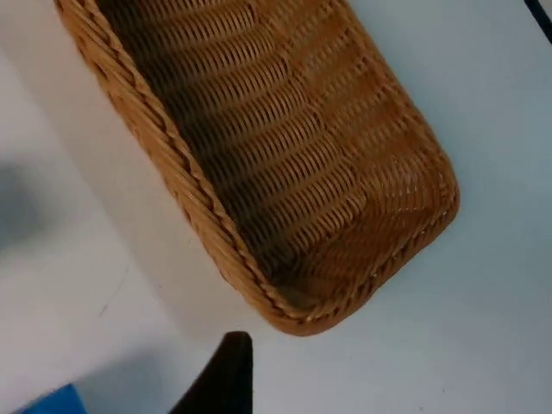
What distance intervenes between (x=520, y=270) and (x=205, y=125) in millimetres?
323

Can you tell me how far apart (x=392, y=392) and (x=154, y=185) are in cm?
21.5

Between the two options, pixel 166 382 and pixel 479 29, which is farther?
pixel 479 29

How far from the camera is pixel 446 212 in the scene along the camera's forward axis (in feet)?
1.208

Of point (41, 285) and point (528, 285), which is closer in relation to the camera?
point (41, 285)

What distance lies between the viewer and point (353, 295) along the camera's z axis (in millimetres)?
301

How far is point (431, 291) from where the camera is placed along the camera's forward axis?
425 mm

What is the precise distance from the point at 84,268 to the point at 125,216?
40mm

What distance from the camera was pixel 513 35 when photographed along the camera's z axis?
65.7 cm

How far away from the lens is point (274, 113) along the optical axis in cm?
40.1

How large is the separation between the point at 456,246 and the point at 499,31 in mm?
327

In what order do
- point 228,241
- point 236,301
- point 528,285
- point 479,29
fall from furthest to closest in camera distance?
1. point 479,29
2. point 528,285
3. point 236,301
4. point 228,241

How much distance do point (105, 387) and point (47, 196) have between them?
0.110 meters

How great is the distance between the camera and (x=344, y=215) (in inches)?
15.82

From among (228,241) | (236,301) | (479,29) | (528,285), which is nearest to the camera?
(228,241)

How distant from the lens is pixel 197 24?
0.396m

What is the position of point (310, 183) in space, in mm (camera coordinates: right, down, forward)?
(24, -25, 395)

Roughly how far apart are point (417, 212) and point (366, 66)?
11.2 cm

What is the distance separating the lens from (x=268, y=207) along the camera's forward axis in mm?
369

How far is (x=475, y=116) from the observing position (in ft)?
1.805

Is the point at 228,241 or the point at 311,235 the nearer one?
the point at 228,241

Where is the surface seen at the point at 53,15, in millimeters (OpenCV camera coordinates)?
(-146, -130, 345)

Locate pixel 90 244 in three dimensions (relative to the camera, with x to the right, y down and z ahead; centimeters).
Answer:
(-10.7, 1.6, 30.1)
